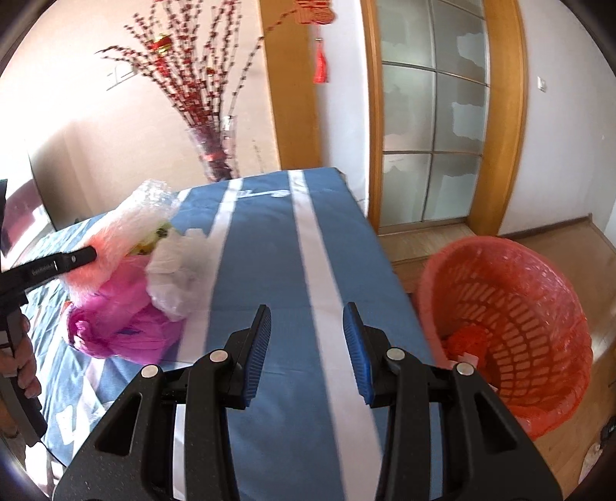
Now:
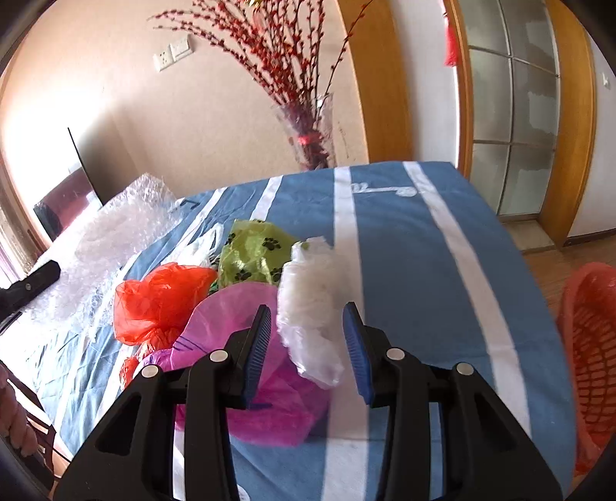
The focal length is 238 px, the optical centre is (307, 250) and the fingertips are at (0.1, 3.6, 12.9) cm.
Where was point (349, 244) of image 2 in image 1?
[220, 234]
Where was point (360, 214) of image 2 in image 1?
[236, 212]
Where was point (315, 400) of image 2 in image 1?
[169, 331]
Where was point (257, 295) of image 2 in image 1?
[136, 270]
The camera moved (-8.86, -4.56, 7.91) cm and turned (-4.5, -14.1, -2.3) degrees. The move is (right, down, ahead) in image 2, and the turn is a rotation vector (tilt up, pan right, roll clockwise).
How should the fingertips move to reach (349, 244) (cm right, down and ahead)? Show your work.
Match in image 1: (220, 234)
Lens distortion: too large to triangulate
Depth: about 26.7 cm
Right of the camera = (x - centre x) * depth / focal length = (349 - 307) * 26.7 / 238 = 4.7 cm
Down from the camera = (y - centre y) * depth / focal length = (244 - 250) * 26.7 / 238 = -0.7 cm
Offset = (right, down, depth) - fingertips = (4.7, -0.7, 26.7) - (0.1, 3.6, 12.9) = (4.6, -4.3, 13.8) cm
Between the fingers? no
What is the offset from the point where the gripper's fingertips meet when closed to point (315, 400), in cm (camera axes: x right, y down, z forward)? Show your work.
Match in image 1: (169, 331)
Lens distortion: too large to triangulate
Depth: about 13.9 cm
Right of the camera: about 0.6 cm
Down from the camera: about 10.2 cm
Offset = (right, down, depth) - fingertips = (0.6, 10.2, 13.9) - (0.1, 3.6, 12.9) = (0.5, 6.6, 1.0) cm
Between the fingers? no
